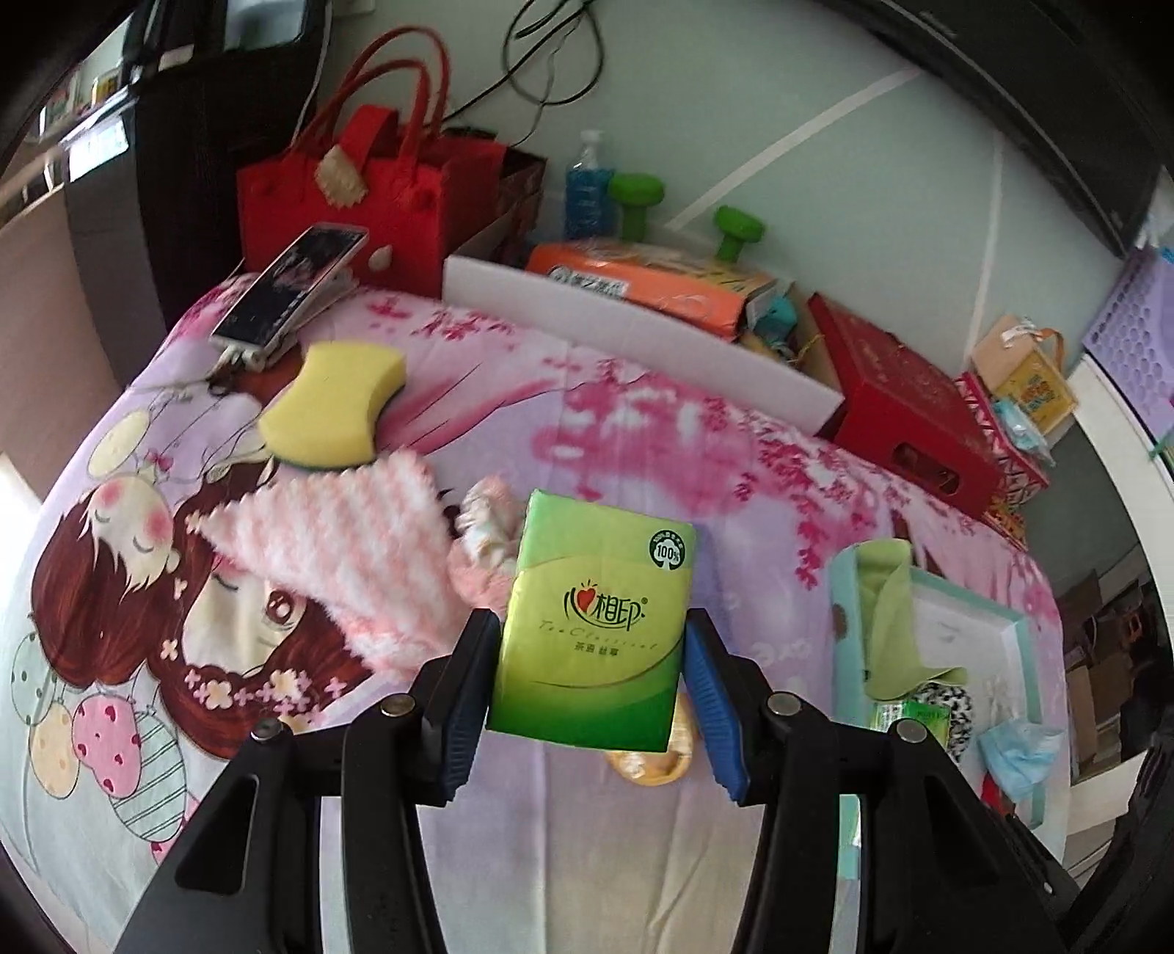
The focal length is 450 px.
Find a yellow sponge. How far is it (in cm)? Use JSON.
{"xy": [320, 425], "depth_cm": 22.7}
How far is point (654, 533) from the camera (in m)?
0.118
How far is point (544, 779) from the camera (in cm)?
18.3
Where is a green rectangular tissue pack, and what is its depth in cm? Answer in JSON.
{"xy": [588, 667], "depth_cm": 10.4}
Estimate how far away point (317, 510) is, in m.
0.207
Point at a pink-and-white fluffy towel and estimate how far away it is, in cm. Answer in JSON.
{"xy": [360, 541], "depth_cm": 20.2}
